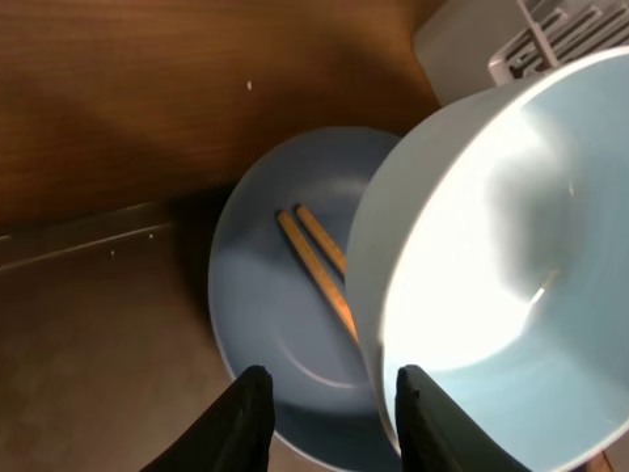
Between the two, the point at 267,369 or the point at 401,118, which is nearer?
the point at 267,369

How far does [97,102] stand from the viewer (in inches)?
10.44

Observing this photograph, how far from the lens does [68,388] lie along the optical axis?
0.704ft

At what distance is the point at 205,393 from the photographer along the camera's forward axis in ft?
0.779

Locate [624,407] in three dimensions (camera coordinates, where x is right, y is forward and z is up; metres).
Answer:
(0.101, 0.134, -0.056)

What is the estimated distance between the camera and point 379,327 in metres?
0.090

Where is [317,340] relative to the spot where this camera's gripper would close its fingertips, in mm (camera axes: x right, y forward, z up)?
(0, 174, -32)

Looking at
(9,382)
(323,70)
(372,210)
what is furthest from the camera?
(323,70)

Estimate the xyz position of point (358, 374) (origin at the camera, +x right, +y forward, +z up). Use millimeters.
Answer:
(28, 273, -89)

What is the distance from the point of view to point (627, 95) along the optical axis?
10.7 centimetres

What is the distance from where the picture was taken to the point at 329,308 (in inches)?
10.98

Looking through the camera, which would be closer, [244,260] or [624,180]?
[624,180]

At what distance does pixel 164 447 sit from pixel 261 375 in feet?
0.554

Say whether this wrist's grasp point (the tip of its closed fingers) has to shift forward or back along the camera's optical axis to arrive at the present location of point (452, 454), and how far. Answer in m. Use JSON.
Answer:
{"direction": "back", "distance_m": 0.036}

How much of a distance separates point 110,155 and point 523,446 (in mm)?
255

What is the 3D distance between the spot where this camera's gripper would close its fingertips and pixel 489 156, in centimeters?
9.3

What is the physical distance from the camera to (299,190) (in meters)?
0.290

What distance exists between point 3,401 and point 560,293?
252 mm

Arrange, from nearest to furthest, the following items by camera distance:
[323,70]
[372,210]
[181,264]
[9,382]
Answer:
[372,210]
[9,382]
[181,264]
[323,70]

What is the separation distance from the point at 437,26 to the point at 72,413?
381 mm

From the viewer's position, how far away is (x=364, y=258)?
0.107 m

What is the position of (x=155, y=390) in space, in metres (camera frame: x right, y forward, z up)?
(-0.085, 0.229, -0.082)

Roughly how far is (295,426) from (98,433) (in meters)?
0.098

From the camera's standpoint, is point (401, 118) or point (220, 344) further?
point (401, 118)

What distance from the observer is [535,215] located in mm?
153

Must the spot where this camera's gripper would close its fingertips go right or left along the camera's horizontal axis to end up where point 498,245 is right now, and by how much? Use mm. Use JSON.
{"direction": "right", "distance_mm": 66}

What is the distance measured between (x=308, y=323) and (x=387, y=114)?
18.9 cm
